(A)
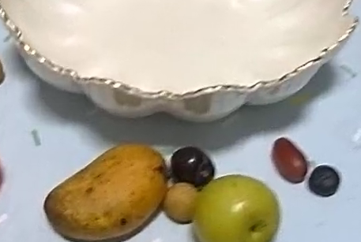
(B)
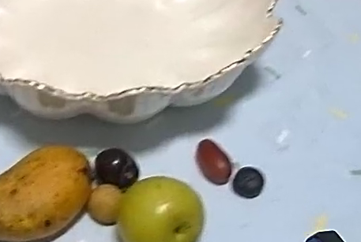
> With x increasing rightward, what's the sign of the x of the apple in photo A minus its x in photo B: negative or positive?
positive
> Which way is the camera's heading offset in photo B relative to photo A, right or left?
right
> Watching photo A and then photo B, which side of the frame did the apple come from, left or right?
right
